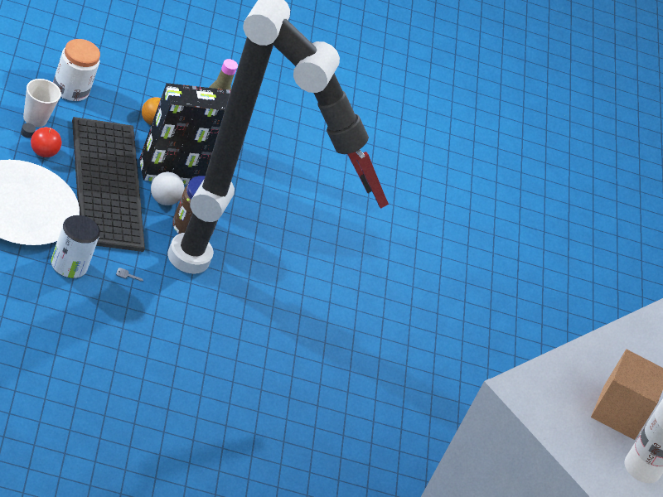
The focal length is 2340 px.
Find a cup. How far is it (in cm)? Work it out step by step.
Location: (40, 101)
Endpoints: (32, 123), (47, 80)
Size in the image = √((47 - 32)² + (123 - 80)²) = 46 px
True size ≈ 9.5 cm
Depth = focal length · true size / size in the image = 2340 · 9.5 / 46 = 483.3 cm
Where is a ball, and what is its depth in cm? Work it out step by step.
Location: (167, 188)
Endpoints: (167, 172), (167, 205)
Size in the image = 205 - 172 = 33 px
True size ≈ 6.6 cm
Depth = focal length · true size / size in the image = 2340 · 6.6 / 33 = 468.0 cm
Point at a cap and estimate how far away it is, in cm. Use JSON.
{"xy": [27, 130], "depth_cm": 482.5}
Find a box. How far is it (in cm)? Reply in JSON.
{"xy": [183, 132], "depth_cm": 477.1}
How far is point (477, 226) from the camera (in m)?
5.08
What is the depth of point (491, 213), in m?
5.13
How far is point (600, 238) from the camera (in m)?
5.18
